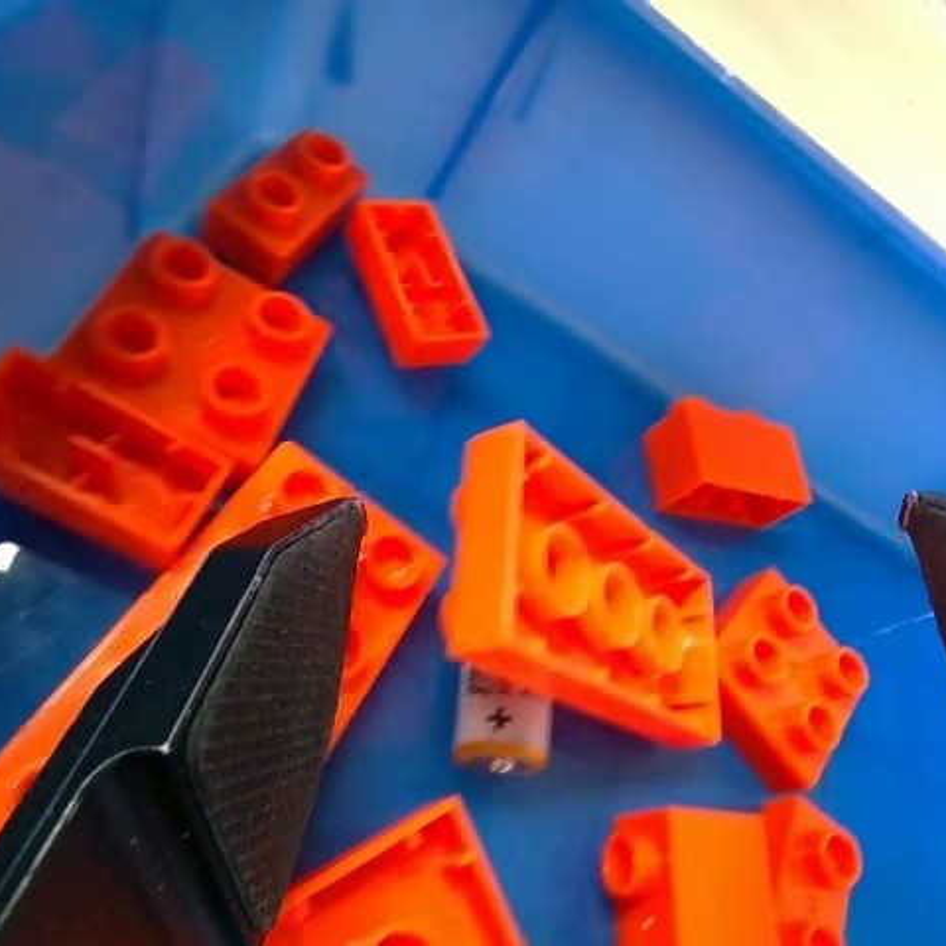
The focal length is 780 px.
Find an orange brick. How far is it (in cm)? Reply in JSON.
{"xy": [574, 594], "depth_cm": 11.9}
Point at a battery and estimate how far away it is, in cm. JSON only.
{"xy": [499, 728], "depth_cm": 12.2}
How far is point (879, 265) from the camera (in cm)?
16.0
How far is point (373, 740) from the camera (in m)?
0.123
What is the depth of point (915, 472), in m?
0.192
